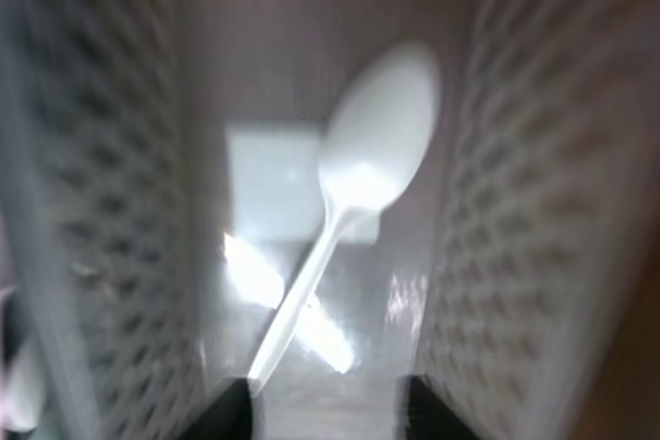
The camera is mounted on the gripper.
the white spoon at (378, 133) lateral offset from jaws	Right by 0.02 meters.
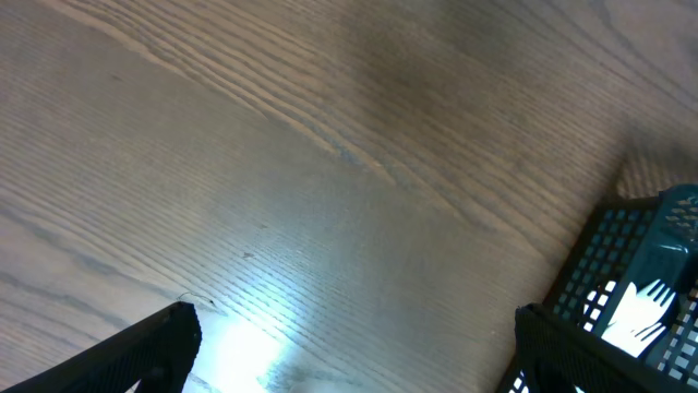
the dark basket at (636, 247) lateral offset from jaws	Right by 0.21 meters.
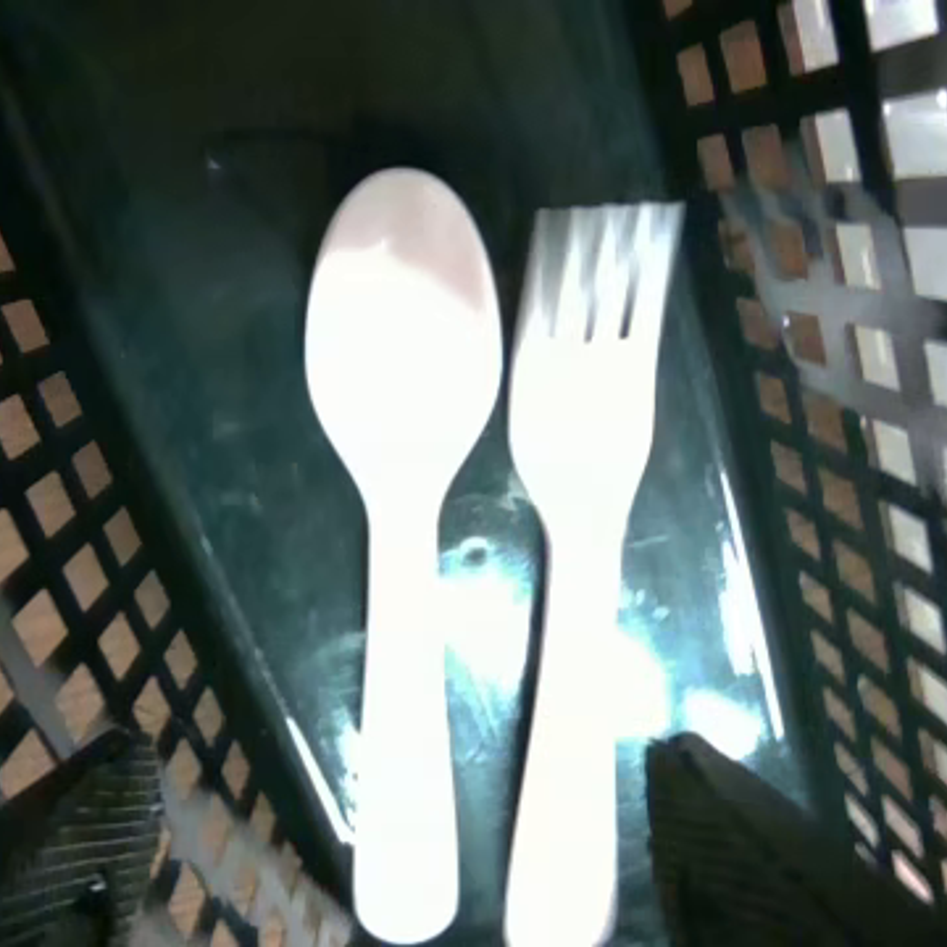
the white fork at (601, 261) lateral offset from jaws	Right by 0.03 meters.
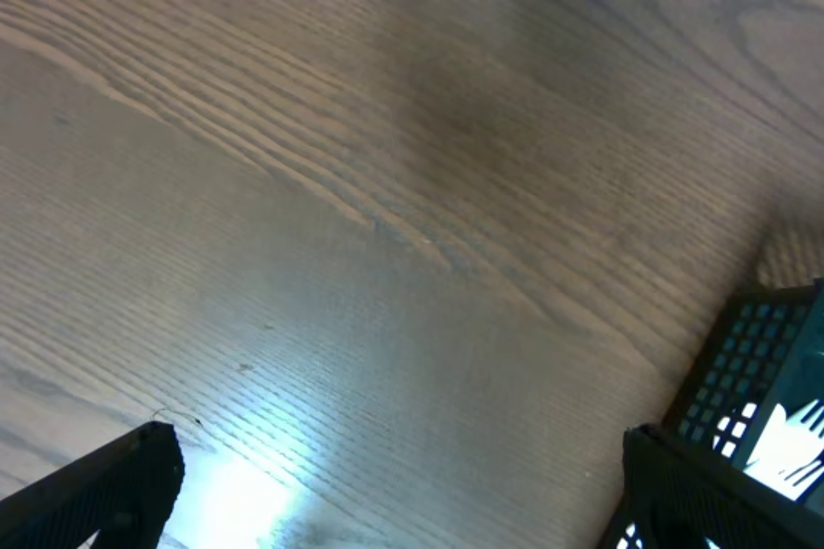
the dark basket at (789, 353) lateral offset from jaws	Right by 0.21 meters.
